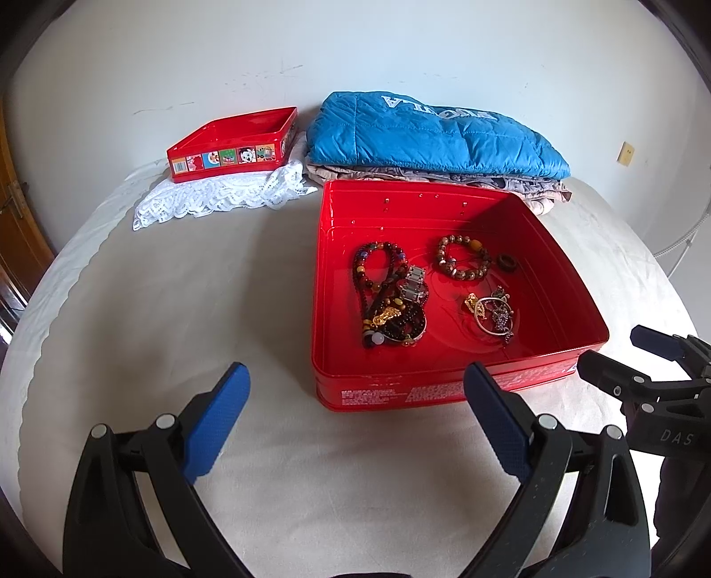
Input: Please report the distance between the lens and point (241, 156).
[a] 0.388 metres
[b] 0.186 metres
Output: a
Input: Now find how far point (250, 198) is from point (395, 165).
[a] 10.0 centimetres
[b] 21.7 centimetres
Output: b
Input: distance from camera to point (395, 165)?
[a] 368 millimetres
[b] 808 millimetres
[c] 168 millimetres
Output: a
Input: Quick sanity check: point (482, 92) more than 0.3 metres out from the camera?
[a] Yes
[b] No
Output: a
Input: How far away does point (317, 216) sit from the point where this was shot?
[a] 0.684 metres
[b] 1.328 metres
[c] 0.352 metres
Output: c
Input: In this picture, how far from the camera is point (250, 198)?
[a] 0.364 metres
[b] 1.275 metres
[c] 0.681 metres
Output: a
